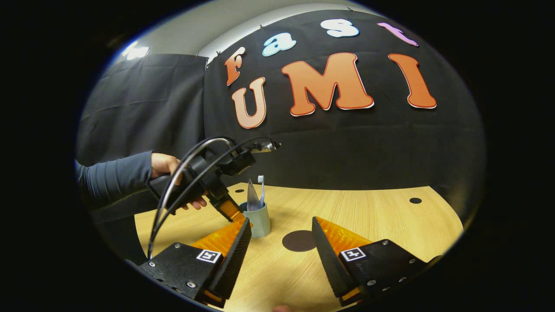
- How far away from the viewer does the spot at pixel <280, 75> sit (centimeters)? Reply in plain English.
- From the lens, the spot at pixel <280, 75> is about 53.9 cm away.
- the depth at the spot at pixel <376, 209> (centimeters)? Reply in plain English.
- The camera sees the spot at pixel <376, 209> at a depth of 31.4 cm.
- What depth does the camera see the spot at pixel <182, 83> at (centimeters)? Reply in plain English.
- Along the camera's viewing axis, the spot at pixel <182, 83> is 67.9 cm out.
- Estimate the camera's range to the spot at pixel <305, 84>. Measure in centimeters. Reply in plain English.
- The range from the camera to the spot at pixel <305, 84> is 49.0 cm.
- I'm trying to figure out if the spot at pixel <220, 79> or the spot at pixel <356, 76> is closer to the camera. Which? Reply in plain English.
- When the spot at pixel <220, 79> and the spot at pixel <356, 76> are compared by distance to the camera, the closer is the spot at pixel <356, 76>.
